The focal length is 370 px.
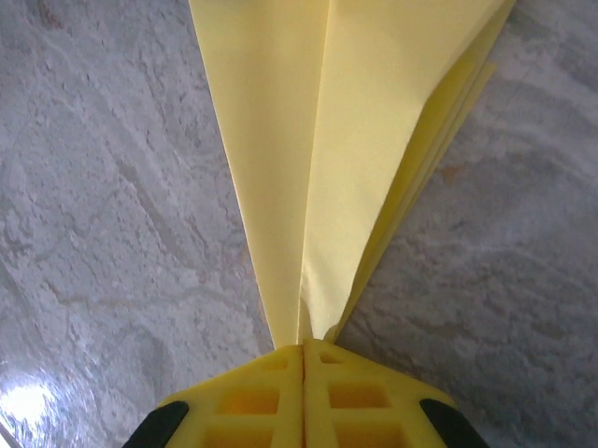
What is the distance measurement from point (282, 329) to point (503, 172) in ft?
0.217

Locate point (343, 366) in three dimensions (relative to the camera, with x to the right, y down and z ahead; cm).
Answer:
(0.9, 3.0, 7.7)

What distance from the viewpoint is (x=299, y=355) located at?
0.273ft

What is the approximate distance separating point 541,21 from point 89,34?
137 mm

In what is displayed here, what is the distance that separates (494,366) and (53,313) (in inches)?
5.99

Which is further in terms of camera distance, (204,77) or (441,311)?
(204,77)

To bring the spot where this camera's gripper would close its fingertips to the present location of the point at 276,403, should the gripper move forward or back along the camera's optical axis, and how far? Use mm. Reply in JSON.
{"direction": "back", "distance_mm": 24}

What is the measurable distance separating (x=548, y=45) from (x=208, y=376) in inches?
4.67

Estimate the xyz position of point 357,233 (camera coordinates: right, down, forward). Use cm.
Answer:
(1.4, 0.2, 8.7)

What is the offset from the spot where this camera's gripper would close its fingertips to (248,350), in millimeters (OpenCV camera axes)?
(-16, 1, 11)

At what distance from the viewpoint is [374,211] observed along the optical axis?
0.278 feet

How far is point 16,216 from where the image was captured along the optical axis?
0.490 ft

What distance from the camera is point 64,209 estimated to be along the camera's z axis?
0.446 ft

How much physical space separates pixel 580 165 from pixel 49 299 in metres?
0.174

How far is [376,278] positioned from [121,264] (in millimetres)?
87

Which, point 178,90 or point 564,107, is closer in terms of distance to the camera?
point 564,107

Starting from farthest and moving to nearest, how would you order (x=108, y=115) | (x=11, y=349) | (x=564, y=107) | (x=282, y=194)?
1. (x=11, y=349)
2. (x=108, y=115)
3. (x=282, y=194)
4. (x=564, y=107)

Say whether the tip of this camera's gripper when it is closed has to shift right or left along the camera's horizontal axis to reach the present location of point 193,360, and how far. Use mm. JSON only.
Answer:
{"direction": "left", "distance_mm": 34}

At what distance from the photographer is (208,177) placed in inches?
4.23

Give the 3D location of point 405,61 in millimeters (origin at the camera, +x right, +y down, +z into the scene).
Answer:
(23, -36, 79)

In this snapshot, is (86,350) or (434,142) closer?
(434,142)

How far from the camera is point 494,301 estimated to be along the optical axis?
0.077 meters

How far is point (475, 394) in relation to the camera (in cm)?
7.9

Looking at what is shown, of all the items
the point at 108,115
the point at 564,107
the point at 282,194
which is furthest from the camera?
the point at 108,115

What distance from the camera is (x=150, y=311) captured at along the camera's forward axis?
0.391 ft

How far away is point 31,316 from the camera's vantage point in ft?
0.484

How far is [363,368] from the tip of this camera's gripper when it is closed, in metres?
0.022
